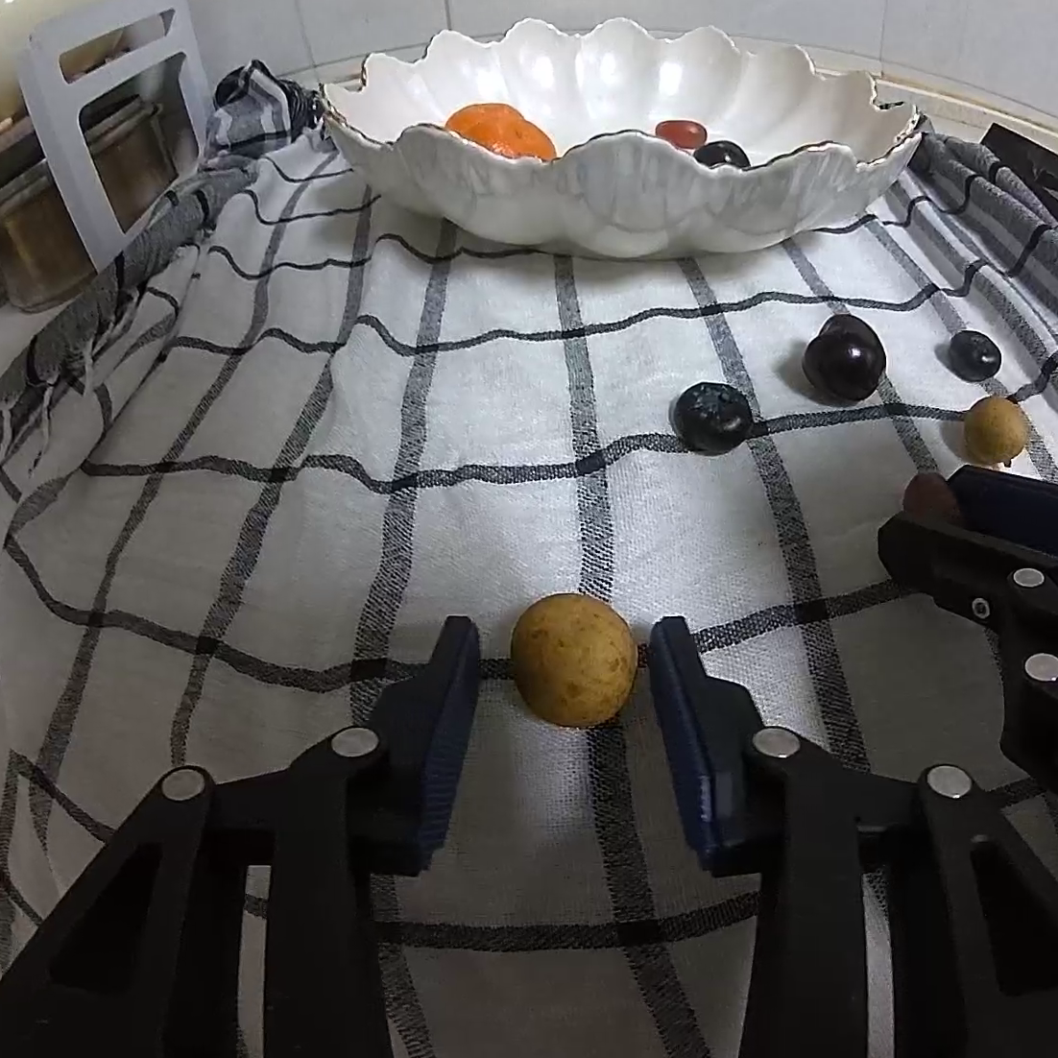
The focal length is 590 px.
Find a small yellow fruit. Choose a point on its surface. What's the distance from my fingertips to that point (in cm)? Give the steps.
Where the fingertips would meet: pixel (562, 634), depth ~ 13.1 cm
Small yellow fruit: pixel (572, 650), depth ~ 10.7 cm
Forward = object depth - fingertip depth = 10.7 - 13.1 = -2.4 cm
Right of the fingertips ~ 0.2 cm
Down from the fingertips ~ -0.3 cm
Distance = sqrt(forward**2 + right**2 + down**2) = sqrt((-2.4)**2 + 0.2**2 + (-0.3)**2) = 2.4 cm
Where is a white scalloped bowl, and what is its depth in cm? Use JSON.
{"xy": [823, 147], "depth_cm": 14.5}
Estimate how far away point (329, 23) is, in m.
0.306
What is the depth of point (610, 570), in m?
0.143
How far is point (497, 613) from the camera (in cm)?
13.6
